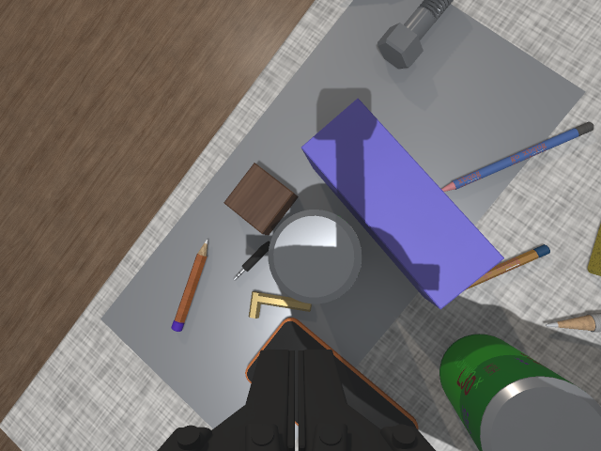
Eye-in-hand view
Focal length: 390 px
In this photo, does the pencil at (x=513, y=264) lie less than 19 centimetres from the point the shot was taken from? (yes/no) no
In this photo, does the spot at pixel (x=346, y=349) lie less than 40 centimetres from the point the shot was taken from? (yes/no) yes
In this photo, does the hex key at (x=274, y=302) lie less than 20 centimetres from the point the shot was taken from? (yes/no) no
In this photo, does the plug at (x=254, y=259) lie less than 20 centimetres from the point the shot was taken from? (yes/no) no
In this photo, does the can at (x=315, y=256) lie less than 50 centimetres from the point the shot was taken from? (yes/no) yes
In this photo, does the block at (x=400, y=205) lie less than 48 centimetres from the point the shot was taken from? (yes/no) yes
